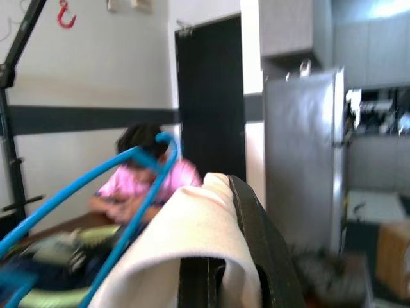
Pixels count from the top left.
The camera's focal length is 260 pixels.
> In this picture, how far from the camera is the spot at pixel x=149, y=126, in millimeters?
~940 mm.
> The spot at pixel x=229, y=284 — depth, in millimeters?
~63 mm.
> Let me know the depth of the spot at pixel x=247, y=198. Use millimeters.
~88 mm.
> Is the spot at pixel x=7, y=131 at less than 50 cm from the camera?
No.
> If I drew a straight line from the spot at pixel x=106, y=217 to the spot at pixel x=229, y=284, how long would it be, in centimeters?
~99.5 cm.
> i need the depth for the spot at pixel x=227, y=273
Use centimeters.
~6.3 cm.
